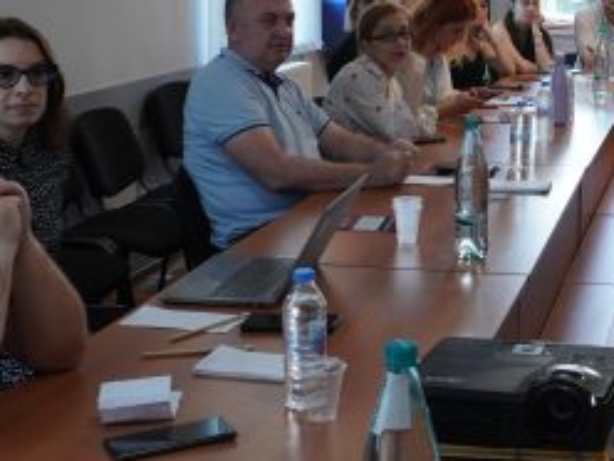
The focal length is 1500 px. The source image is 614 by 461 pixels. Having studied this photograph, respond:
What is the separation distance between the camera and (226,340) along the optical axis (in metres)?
2.73

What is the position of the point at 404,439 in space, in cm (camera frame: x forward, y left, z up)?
(160, -10, -22)

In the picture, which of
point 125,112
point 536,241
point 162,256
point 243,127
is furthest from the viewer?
point 125,112

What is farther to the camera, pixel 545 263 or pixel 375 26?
pixel 375 26

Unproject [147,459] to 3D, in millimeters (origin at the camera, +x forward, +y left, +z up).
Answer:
(2093, 217, -314)

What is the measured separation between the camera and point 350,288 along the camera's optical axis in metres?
3.10

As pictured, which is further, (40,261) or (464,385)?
(40,261)

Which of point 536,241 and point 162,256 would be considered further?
point 162,256

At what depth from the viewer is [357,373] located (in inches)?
97.6

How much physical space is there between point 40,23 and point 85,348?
3208mm

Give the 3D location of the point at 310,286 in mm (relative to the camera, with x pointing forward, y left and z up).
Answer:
(2420, -7, -89)

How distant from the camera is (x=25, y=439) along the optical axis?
86.7 inches

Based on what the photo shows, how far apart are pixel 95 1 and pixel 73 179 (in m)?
0.92

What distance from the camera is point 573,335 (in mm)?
4054

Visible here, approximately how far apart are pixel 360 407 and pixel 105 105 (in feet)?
13.3

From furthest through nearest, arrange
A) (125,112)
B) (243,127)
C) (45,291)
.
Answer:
(125,112) → (243,127) → (45,291)

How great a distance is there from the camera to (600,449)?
196 centimetres

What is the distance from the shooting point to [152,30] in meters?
6.70

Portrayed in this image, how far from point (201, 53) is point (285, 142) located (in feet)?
9.10

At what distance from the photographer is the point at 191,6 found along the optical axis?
7.20m

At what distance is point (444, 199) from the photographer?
4.26m

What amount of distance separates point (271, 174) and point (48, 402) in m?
2.07

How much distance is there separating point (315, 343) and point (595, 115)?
4.45 meters
